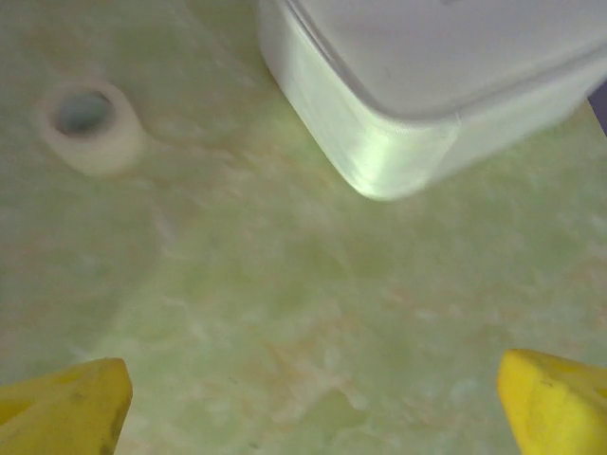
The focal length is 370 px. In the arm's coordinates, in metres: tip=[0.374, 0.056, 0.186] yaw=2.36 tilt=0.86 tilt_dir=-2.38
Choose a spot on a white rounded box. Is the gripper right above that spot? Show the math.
White rounded box: at (408, 89)
Going straight down, the gripper lands at: (305, 386)
Error right in the picture ≈ 0.065 m
Error up in the picture ≈ 0.166 m
Picture right, in the arm's axes = (cos(yaw), sin(yaw)) = (cos(2.36), sin(2.36)) = (-0.710, 0.704)
Picture up, in the arm's axes = (-sin(yaw), cos(yaw)) = (-0.704, -0.710)
Move = error right × picture right + error up × picture up = 0.065 × (-0.710, 0.704) + 0.166 × (-0.704, -0.710) = (-0.163, -0.072) m
Target = tip + move = (0.374, 0.056) + (-0.163, -0.072) = (0.211, -0.016) m
Distance to move = √((-0.163)² + (-0.072)²) = 0.178 m
Lined up (within 0.02 m)? 0.178 ≥ 0.02, so no
